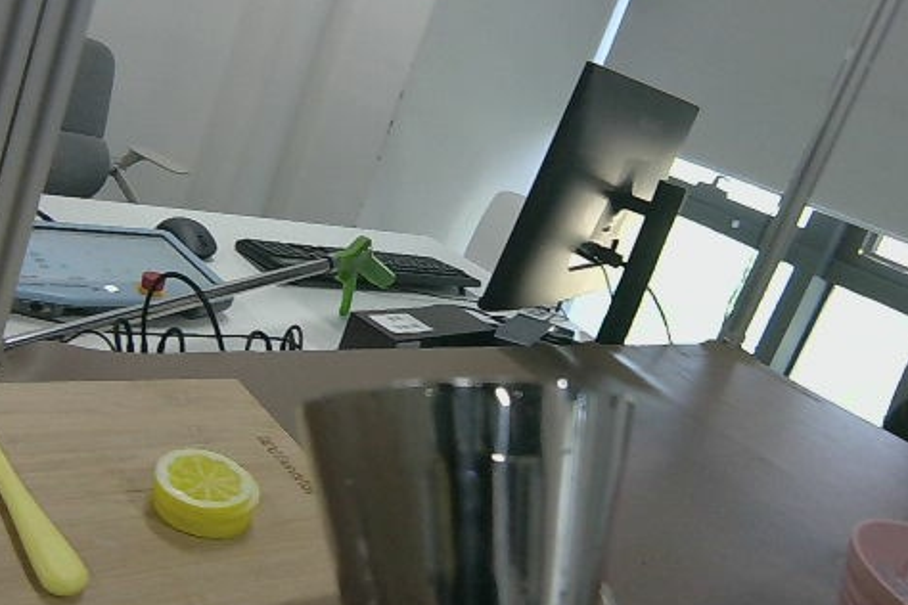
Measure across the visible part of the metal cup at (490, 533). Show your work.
True size ≈ 4.6 cm
Edge pixels: (330, 533), (606, 533)
Size in the image = 606 - 330 = 276 px
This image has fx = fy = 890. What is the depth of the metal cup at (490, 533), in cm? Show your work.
Distance from the camera = focal length · true size / size in the image = 890 · 4.6 / 276 = 14.8 cm
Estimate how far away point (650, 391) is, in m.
1.073
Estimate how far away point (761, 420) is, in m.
1.110
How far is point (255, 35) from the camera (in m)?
2.915
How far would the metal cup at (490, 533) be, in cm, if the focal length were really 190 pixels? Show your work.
Distance from the camera = focal length · true size / size in the image = 190 · 4.6 / 276 = 3.2 cm
